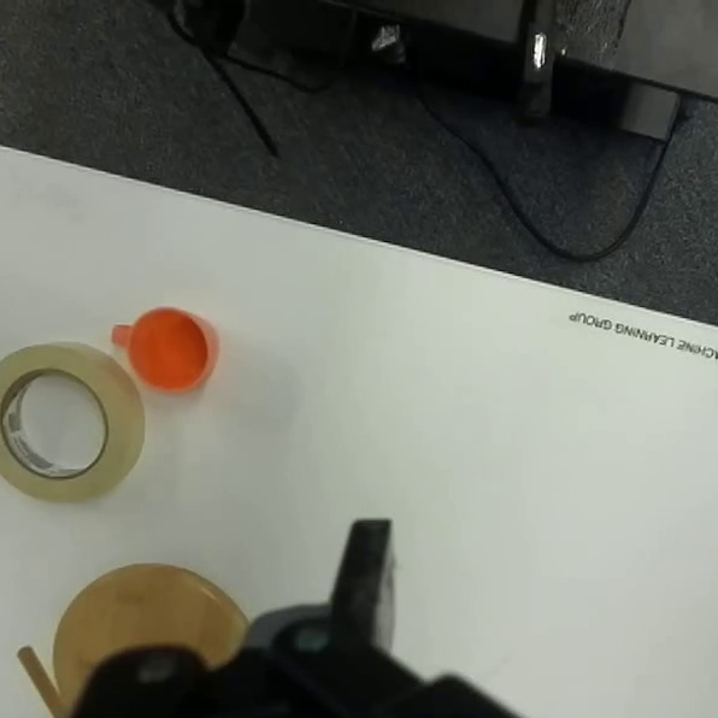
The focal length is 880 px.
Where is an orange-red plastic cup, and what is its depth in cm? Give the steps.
Location: (166, 341)
Edge pixels: (147, 312), (199, 386)
Apparent size = √((199 − 147)² + (386 − 312)²) = 90 px
True size ≈ 6.3 cm
Distance from the camera = focal length × true size / apparent size = 880 × 6.3 / 90 = 61.6 cm
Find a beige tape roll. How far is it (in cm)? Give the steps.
Location: (53, 483)
Edge pixels: (60, 343), (60, 501)
Apparent size = 501 − 343 = 158 px
True size ≈ 11.5 cm
Distance from the camera = focal length × true size / apparent size = 880 × 11.5 / 158 = 64.1 cm
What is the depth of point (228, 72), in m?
1.344
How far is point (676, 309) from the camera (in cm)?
134.4
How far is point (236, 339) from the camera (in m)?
0.636
